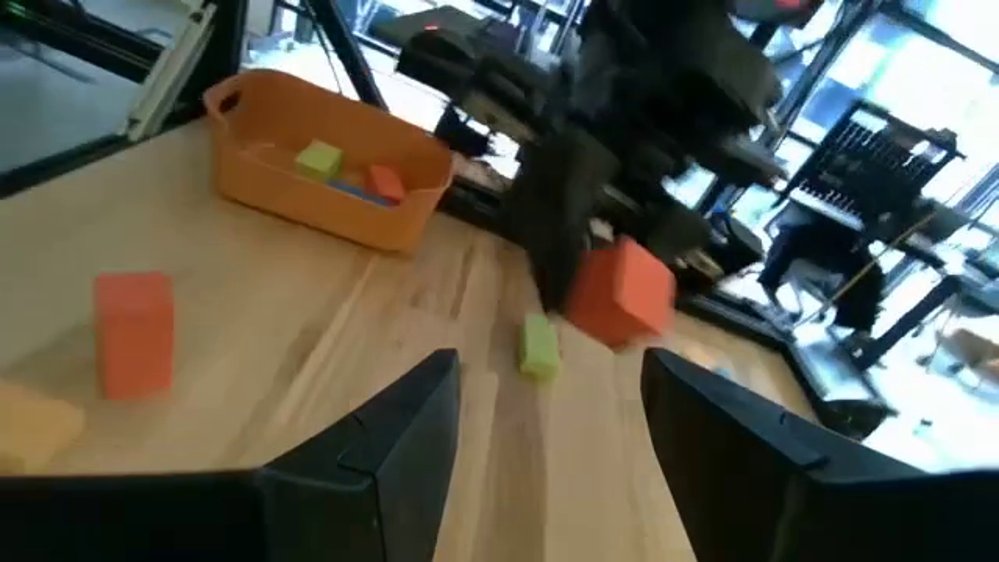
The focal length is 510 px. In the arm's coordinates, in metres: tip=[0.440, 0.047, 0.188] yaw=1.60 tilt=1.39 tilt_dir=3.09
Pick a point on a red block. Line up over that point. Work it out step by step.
Red block: pixel (133, 295)
Spot straight below the gripper: below the picture
Gap right in the picture ~ -0.155 m
Gap up in the picture ~ 0.122 m
Picture right, in the arm's axes = (cos(yaw), sin(yaw)) = (cos(1.60), sin(1.60)) = (-0.029, 1.000)
Picture up, in the arm's axes = (-sin(yaw), cos(yaw)) = (-1.000, -0.029)
Move = gap right * picture right + gap up * picture up = -0.155 * (-0.029, 1.000) + 0.122 * (-1.000, -0.029) = (-0.118, -0.159) m
New position = tip + move = (0.440, 0.047) + (-0.118, -0.159) = (0.322, -0.112) m
Length of the move = sqrt((-0.118)**2 + (-0.159)**2) = 0.198 m
Lined up before moving (within 0.02 m)? 0.198 >= 0.02, so no
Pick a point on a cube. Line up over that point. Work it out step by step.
Cube: pixel (317, 161)
Spot straight below the gripper: below the picture
Gap right in the picture ~ -0.147 m
Gap up in the picture ~ 0.382 m
Picture right, in the arm's axes = (cos(yaw), sin(yaw)) = (cos(1.60), sin(1.60)) = (-0.029, 1.000)
Picture up, in the arm's axes = (-sin(yaw), cos(yaw)) = (-1.000, -0.029)
Move = gap right * picture right + gap up * picture up = -0.147 * (-0.029, 1.000) + 0.382 * (-1.000, -0.029) = (-0.378, -0.158) m
New position = tip + move = (0.440, 0.047) + (-0.378, -0.158) = (0.062, -0.111) m
Length of the move = sqrt((-0.378)**2 + (-0.158)**2) = 0.410 m
Lined up before moving (within 0.02 m)? 0.410 >= 0.02, so no
